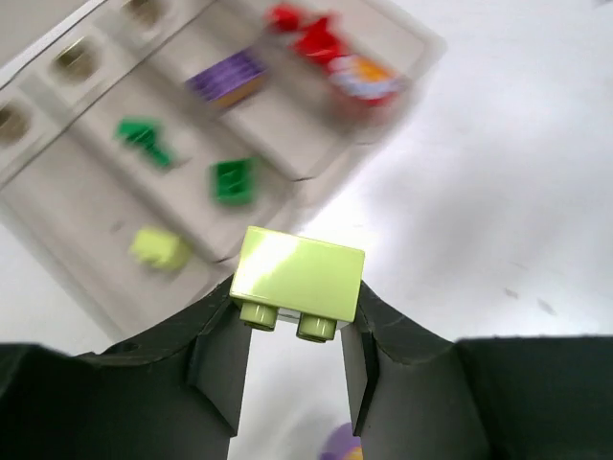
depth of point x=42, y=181 Point x=42, y=181 sits 332 mm from the camera.
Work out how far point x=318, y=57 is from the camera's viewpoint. The distance from the camera to point x=318, y=57 is 337 mm.
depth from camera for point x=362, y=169 The range from the camera to point x=362, y=169 is 327 mm.
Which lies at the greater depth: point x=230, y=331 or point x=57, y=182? Between point x=230, y=331 and point x=57, y=182, the object deeper in the scene is point x=57, y=182.
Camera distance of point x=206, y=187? Relative to the camera, point x=206, y=187 sits at a depth of 326 mm.
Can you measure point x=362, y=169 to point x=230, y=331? In the real scene, point x=362, y=169 and point x=230, y=331 are separated by 246 mm, point to point.
